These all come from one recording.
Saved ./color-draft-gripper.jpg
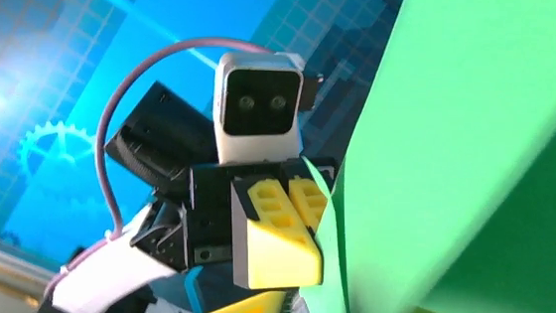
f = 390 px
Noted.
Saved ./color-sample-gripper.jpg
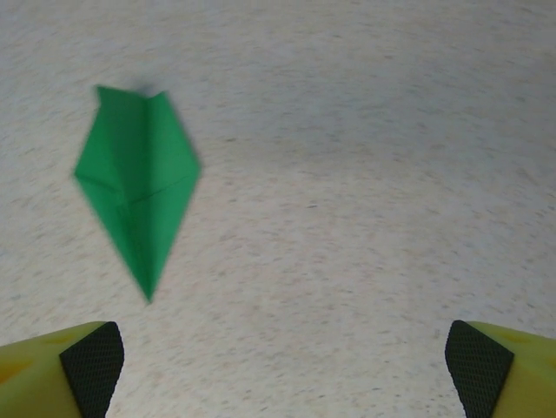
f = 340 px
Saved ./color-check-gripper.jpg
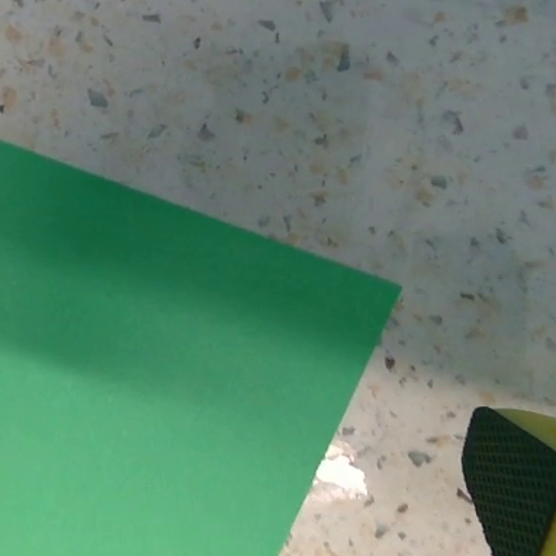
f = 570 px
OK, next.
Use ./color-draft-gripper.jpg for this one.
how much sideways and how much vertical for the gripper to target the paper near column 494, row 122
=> Right: 2.5 cm, then up: 5.3 cm
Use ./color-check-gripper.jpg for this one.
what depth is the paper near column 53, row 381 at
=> 12.0 cm
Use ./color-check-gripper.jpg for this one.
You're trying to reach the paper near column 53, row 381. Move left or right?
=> Left
